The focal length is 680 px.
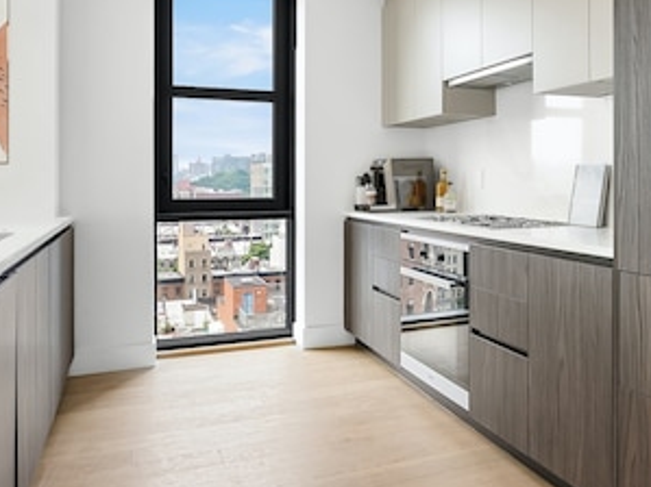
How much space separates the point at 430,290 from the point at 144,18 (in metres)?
2.44

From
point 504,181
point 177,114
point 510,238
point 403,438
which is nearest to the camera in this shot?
point 510,238

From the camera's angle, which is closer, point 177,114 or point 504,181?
point 504,181

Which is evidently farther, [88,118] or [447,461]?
[88,118]

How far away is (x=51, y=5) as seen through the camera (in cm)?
383

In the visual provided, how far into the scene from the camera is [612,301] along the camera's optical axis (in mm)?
1985

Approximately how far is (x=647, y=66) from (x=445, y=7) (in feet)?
6.65

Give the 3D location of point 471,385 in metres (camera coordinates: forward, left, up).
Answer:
(2.93, -0.64, -0.61)

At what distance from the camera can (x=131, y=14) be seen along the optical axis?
421 cm

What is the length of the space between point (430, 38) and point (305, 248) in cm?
162

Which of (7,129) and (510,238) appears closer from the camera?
(510,238)

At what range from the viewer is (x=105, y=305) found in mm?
4329

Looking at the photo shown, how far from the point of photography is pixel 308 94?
448 centimetres

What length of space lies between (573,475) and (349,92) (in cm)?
299

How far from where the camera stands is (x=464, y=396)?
3.01 meters

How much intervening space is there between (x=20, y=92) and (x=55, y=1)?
53 cm

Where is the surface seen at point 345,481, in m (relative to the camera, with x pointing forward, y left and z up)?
(2.65, -0.09, -0.87)

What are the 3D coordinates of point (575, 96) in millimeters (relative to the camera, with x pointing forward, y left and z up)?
(2944, -1160, 678)

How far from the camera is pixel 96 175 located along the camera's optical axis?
426 centimetres

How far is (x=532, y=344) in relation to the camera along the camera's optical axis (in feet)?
8.06

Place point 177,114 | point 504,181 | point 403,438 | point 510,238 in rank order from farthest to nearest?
point 177,114
point 504,181
point 403,438
point 510,238

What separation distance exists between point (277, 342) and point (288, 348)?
172mm

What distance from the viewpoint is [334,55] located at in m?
4.50
